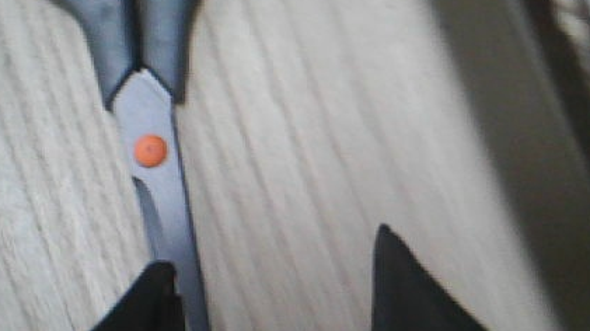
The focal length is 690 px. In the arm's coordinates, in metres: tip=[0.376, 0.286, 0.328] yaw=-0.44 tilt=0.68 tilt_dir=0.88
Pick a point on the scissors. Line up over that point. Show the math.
Scissors: pixel (138, 51)
Going straight down, the gripper lands at: (224, 318)
Offset right in the picture ≈ -0.028 m
Offset up in the picture ≈ 0.076 m
Picture right, in the arm's axes = (cos(yaw), sin(yaw)) = (cos(-0.44), sin(-0.44)) = (0.905, -0.426)
Picture up, in the arm's axes = (-sin(yaw), cos(yaw)) = (0.426, 0.905)
Move = offset right × picture right + offset up × picture up = -0.028 × (0.905, -0.426) + 0.076 × (0.426, 0.905) = (0.007, 0.081) m
Target = tip + move = (0.376, 0.286) + (0.007, 0.081) = (0.383, 0.367) m
Length of the move = √(0.007² + 0.081²) = 0.081 m
Lined up before moving (within 0.02 m)? 0.081 ≥ 0.02, so no
